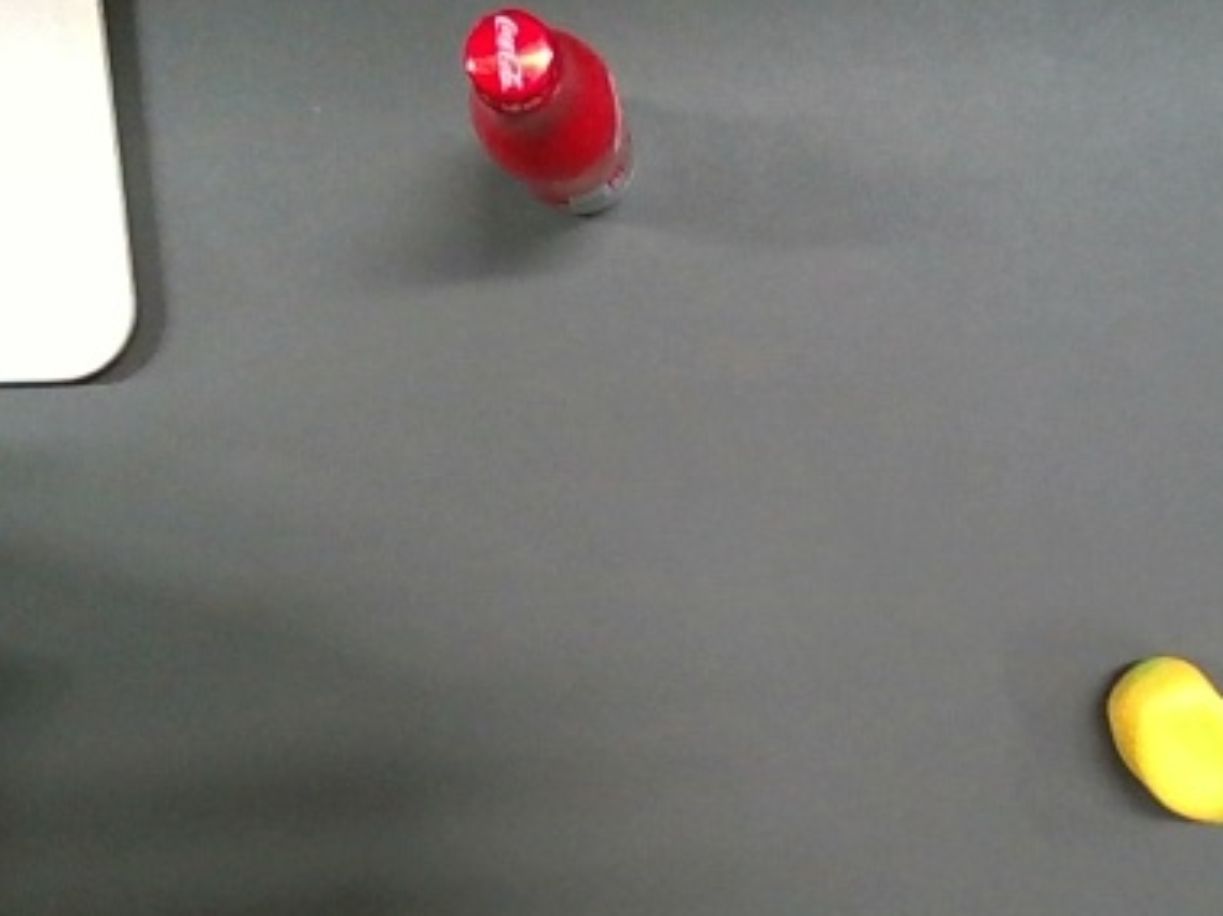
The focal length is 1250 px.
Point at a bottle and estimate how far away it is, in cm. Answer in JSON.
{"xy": [545, 95], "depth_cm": 37.7}
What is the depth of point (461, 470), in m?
0.570
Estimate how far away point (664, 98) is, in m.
0.548
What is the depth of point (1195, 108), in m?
0.558
